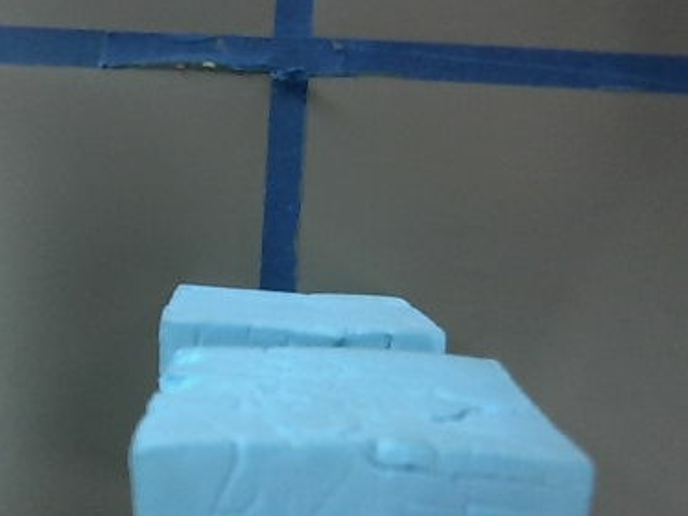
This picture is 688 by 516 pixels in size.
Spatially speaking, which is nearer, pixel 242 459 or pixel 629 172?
pixel 242 459

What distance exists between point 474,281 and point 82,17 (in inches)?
4.99

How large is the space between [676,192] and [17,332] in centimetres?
18.3

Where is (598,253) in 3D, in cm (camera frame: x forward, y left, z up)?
(24.0, -6.9, 0.1)

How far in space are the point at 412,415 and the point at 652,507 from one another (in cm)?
14.9

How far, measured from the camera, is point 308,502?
0.115 m

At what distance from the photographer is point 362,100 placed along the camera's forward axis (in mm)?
231

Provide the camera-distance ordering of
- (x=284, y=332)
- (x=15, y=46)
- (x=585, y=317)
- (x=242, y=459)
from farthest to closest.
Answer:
(x=585, y=317)
(x=15, y=46)
(x=284, y=332)
(x=242, y=459)

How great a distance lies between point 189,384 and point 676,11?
0.569 feet

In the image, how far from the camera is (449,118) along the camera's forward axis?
0.233 meters

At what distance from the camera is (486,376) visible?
157 mm

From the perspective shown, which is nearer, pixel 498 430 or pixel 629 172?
pixel 498 430

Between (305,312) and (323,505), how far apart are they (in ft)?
0.303

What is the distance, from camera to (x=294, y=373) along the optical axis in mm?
144

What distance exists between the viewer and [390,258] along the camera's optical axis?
0.770 ft

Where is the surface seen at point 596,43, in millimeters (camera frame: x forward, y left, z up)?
(235, -66, 57)

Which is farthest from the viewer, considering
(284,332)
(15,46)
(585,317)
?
(585,317)

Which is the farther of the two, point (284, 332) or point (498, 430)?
point (284, 332)

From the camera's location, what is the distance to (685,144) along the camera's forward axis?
0.786ft

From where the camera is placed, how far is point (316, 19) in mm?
228

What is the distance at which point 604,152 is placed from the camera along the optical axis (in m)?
0.238

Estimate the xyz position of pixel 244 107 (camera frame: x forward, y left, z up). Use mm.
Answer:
(228, 27, 40)

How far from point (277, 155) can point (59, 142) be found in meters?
0.058
